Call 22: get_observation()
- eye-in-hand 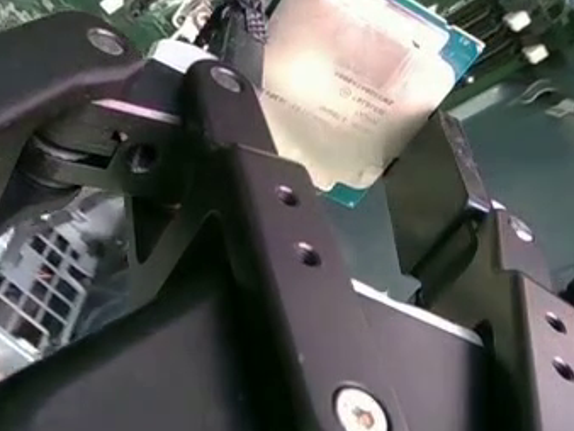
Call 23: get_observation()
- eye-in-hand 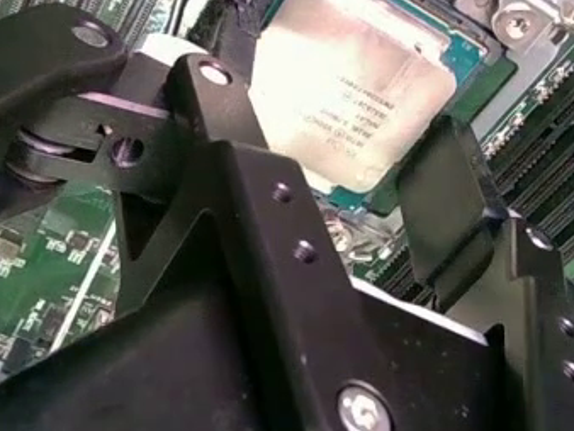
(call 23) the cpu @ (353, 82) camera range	14.6 cm
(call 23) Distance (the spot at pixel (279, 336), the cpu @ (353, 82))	8.8 cm
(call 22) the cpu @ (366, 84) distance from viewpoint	14.8 cm
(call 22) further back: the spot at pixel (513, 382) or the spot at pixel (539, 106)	the spot at pixel (539, 106)
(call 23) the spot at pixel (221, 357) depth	7.3 cm
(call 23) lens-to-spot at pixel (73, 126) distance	10.0 cm
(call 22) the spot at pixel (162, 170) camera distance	11.0 cm
